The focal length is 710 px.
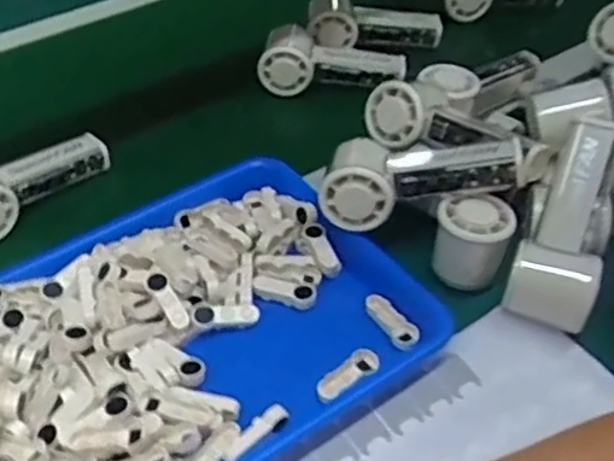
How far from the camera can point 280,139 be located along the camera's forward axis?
79.3cm

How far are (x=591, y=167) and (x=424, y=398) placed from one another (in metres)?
0.21

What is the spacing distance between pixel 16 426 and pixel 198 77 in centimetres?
43.4

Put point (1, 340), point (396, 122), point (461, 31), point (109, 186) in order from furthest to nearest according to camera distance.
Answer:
point (461, 31) > point (109, 186) > point (396, 122) > point (1, 340)

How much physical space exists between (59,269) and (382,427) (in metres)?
0.28

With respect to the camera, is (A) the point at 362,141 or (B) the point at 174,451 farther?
(A) the point at 362,141

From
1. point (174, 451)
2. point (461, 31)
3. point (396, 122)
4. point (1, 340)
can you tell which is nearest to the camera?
point (174, 451)

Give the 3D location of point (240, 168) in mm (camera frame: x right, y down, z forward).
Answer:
(-60, -56, 635)

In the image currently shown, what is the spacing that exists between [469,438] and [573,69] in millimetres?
451

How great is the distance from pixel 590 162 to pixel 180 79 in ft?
1.44

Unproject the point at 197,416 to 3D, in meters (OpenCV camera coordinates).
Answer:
(-0.073, 0.124, 0.466)

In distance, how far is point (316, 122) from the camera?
793mm

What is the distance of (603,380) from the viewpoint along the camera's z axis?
50.4 cm

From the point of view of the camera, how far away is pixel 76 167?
653 millimetres

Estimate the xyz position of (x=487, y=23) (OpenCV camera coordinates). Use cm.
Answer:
(22.8, -26.1, 89.8)

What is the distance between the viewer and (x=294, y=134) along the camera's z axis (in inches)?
31.21

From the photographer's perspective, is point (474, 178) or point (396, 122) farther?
point (396, 122)

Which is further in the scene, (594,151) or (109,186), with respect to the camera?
(109,186)

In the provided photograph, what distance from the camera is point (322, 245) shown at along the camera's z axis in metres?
0.57

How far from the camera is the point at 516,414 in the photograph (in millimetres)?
491

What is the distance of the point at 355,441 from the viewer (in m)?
0.47

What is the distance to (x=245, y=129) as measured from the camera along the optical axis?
2.546 feet

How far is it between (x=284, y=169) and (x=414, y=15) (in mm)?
296
